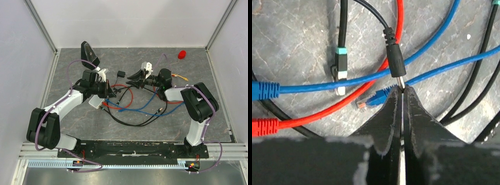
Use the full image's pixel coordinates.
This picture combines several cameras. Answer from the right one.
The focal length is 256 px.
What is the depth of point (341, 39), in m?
0.22
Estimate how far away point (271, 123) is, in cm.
18.9
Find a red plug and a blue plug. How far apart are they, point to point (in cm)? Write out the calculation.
Red plug: pixel (253, 126), depth ≈ 18.2 cm
Blue plug: pixel (253, 89), depth ≈ 17.9 cm
Offset in the image plane ≈ 2.7 cm
Depth offset = 18.2 - 17.9 = 0.3 cm
Straight-line distance = √(offset in the image plane² + depth offset²) = √(2.7² + 0.3²) = 2.7 cm
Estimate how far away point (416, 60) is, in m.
0.29
